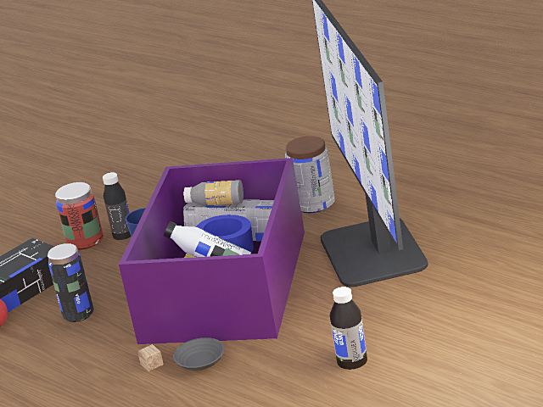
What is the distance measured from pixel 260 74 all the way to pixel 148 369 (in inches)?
52.56

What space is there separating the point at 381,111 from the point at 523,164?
29.01 inches

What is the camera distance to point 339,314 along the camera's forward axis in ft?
7.153

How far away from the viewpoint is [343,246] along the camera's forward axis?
8.451 feet

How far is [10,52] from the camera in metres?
3.921

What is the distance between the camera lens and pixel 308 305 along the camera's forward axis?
2.422 m

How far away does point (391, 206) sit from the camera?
223.9 centimetres

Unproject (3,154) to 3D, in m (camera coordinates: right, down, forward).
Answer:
(-0.662, -0.121, 3.254)

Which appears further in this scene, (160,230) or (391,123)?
(391,123)

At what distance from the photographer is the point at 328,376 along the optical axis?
2214 mm

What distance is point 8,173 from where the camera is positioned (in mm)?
3151

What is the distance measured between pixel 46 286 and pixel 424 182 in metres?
0.816

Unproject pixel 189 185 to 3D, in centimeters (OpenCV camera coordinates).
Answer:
(-16.5, -3.7, 264.5)

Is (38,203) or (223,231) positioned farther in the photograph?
(38,203)

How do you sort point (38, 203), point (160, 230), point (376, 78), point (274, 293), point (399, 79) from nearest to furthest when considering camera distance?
1. point (376, 78)
2. point (274, 293)
3. point (160, 230)
4. point (38, 203)
5. point (399, 79)

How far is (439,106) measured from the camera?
3114 mm

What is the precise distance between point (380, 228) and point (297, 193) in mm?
204
